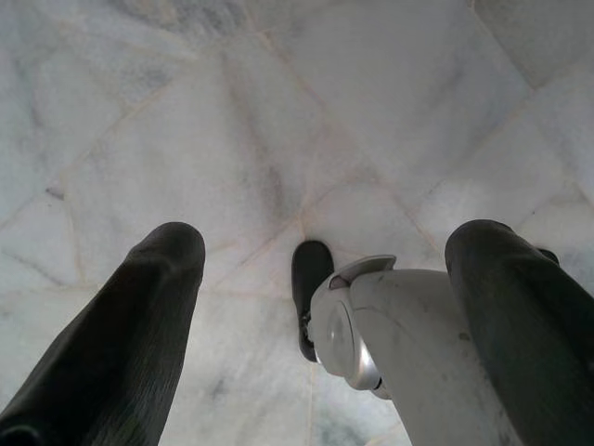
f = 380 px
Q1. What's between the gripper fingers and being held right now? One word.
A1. Nothing

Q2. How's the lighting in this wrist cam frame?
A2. The lighting is soft and a bit dim, with no harsh glare on the floor.

Q3. Depth to pixel (x=216, y=75), please.
A3. 23.3 in.

Q4. Is it pixel (x=568, y=301) or pixel (x=32, y=64) that's closer to the camera?
A4. Pixel (x=568, y=301).

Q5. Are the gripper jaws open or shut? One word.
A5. Open

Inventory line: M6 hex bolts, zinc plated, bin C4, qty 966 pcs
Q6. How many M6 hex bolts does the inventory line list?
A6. 966 pcs

Q7. Report the point-to-point distance between the pale floor at (x=277, y=112) and pixel (x=346, y=408).
A7. 19.2 in.

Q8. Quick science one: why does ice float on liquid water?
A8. Ice is less dense than liquid water because water expands as it freezes.

